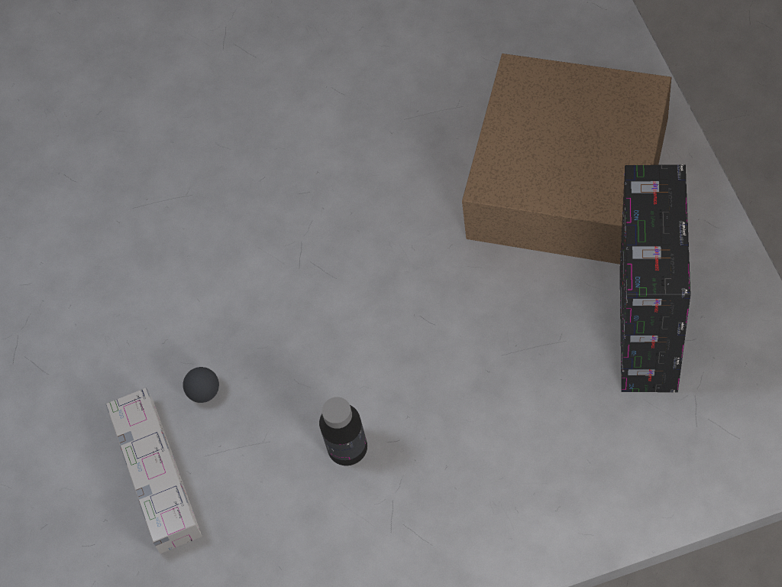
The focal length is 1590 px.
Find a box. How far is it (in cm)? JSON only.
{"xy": [654, 277], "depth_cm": 154.6}
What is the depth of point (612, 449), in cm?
169.6
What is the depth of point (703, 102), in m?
2.965
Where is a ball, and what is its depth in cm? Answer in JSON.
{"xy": [201, 384], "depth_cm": 174.1}
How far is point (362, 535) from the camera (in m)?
1.676
